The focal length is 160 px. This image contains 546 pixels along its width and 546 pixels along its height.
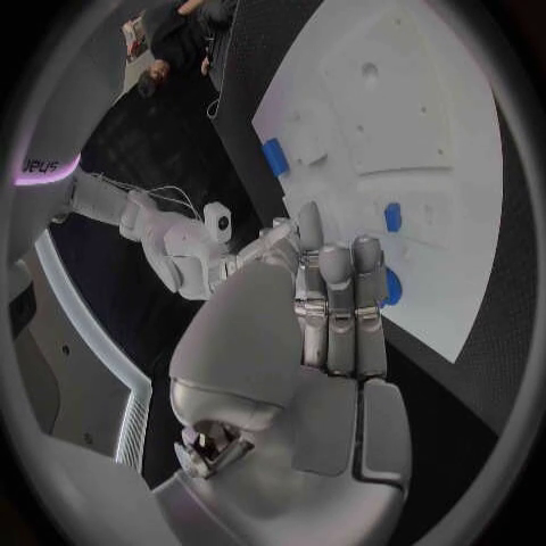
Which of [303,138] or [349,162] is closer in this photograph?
[349,162]

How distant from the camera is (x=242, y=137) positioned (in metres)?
0.37

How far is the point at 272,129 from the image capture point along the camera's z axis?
0.25m

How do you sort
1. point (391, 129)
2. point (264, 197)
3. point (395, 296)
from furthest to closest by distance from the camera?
1. point (264, 197)
2. point (395, 296)
3. point (391, 129)

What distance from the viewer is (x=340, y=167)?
18.0cm

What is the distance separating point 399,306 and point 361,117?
23.0 centimetres

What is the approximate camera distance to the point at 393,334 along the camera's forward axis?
26.0 centimetres

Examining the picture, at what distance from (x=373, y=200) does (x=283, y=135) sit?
0.596 ft

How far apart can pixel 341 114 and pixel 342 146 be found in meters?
0.03

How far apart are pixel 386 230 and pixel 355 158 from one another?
0.269ft

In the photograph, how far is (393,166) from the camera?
11.4 cm

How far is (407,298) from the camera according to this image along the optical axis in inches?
7.13

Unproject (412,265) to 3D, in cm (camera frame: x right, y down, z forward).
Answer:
(17.8, -0.9, 15.2)

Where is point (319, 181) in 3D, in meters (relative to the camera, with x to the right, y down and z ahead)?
(0.074, -0.124, 0.234)

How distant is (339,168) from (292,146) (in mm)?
97

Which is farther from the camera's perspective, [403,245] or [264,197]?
[264,197]

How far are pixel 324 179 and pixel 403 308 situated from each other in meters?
0.21

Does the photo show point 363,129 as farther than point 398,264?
No

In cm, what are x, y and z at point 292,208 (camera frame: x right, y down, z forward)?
(4.2, -12.3, 34.9)

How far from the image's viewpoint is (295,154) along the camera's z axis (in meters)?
0.23

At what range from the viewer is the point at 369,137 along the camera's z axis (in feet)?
0.39

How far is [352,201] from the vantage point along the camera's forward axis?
196 mm

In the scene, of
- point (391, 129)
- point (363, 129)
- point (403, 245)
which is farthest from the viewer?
point (403, 245)
